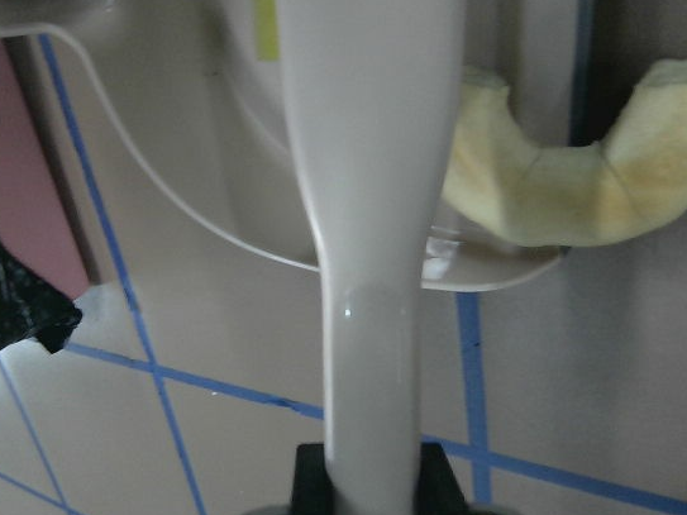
pixel (20, 494) depth value:
675 mm.
pixel (230, 400) depth:
381 mm.
pixel (544, 247)/pixel (554, 208) farther from lens:
Pixel (544, 247).
camera-nearest of pixel (89, 337) and pixel (265, 111):
Pixel (265, 111).
pixel (34, 60) range from camera:
334 mm.
Euclidean distance pixel (34, 60) to pixel (20, 494):
557 mm.
